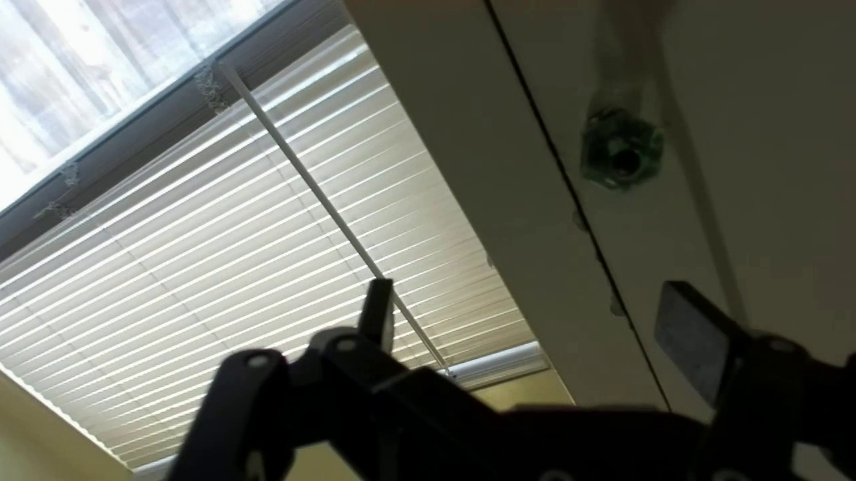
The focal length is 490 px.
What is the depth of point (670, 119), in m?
0.19
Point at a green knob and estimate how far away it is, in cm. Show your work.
Position in the image: (622, 141)
Edge pixels: (582, 146), (662, 152)
Span in pixels = √((662 − 582)² + (152 − 146)²) = 80 px
Real span ≈ 2.6 cm
Depth = focal length × real span / span in pixels = 490 × 2.6 / 80 = 15.9 cm
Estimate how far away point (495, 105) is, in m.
0.19
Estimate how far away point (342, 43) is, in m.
0.50
